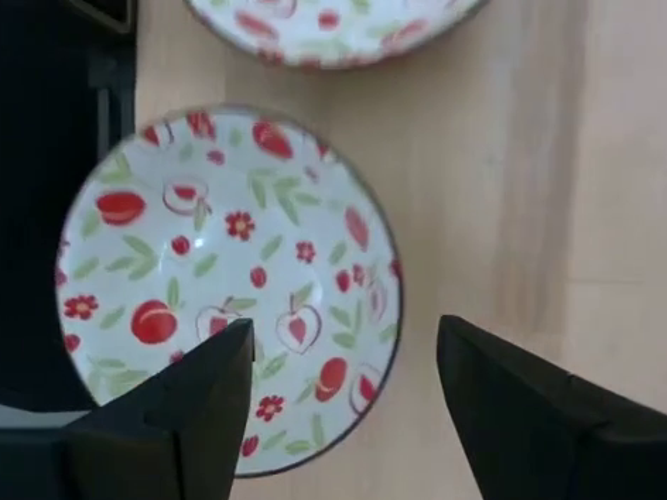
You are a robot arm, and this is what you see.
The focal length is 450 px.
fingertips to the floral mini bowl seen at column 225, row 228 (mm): 84
